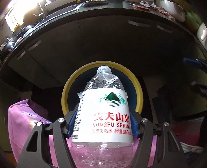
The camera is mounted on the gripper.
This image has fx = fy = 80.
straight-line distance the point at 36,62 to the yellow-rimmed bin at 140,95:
27.4 inches.
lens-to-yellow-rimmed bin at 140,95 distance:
7.8 inches.
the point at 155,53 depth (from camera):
19.9 inches.
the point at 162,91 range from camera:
33.0 inches.
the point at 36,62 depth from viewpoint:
17.3 inches.
